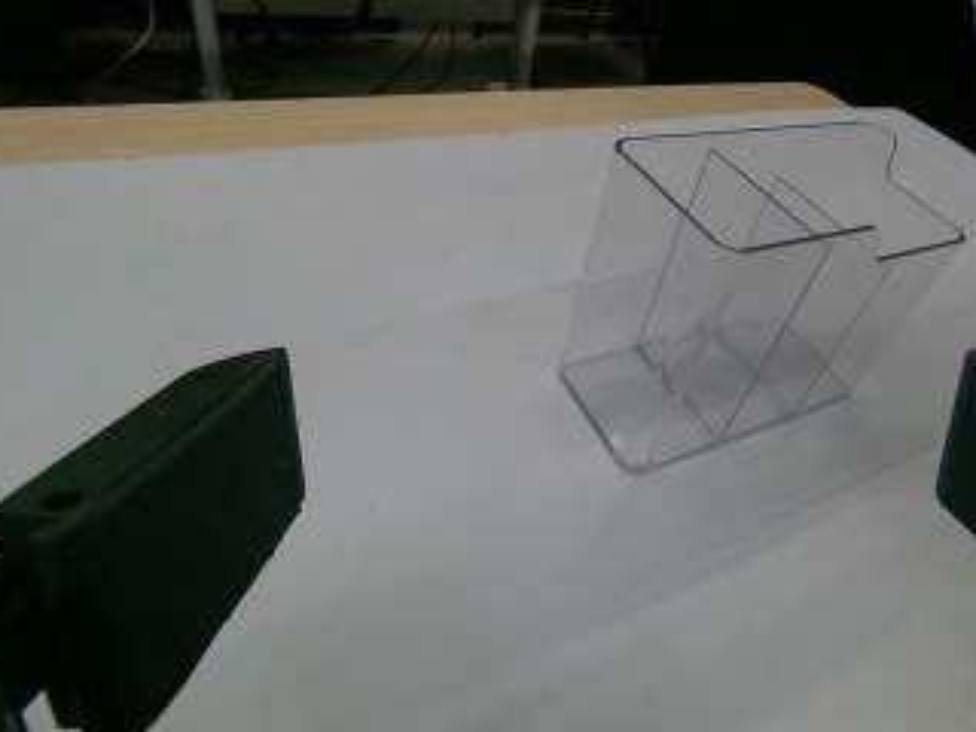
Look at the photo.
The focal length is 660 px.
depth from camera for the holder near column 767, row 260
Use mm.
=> about 182 mm
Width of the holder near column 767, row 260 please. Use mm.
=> about 143 mm
